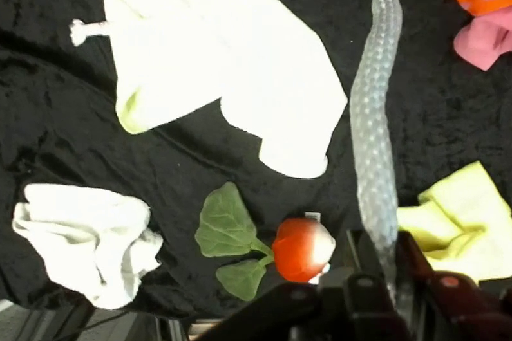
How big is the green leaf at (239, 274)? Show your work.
Physical size ≈ 5.9 cm
Opposite edges: (221, 267), (259, 283)
Apparent size = √((259 − 221)² + (283 − 267)²) = 41 px
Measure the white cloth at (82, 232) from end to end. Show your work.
Physical size ≈ 18.6 cm
Opposite edges: (27, 200), (148, 271)
Apparent size = √((148 − 27)² + (271 − 200)²) = 140 px
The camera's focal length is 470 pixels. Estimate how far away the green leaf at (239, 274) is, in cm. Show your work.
Distance from the camera = focal length × physical size ÷ apparent size = 470 × 5.9 ÷ 41 = 67.6 cm
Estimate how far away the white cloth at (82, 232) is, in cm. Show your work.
Distance from the camera = focal length × physical size ÷ apparent size = 470 × 18.6 ÷ 140 = 62.4 cm
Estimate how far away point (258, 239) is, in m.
0.64
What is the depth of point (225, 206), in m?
0.60
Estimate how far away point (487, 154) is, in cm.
54.6
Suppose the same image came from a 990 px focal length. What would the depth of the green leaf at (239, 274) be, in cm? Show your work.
Distance from the camera = focal length × physical size ÷ apparent size = 990 × 5.9 ÷ 41 = 142.5 cm
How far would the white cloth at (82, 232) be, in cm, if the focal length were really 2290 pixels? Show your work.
Distance from the camera = focal length × physical size ÷ apparent size = 2290 × 18.6 ÷ 140 = 304.2 cm
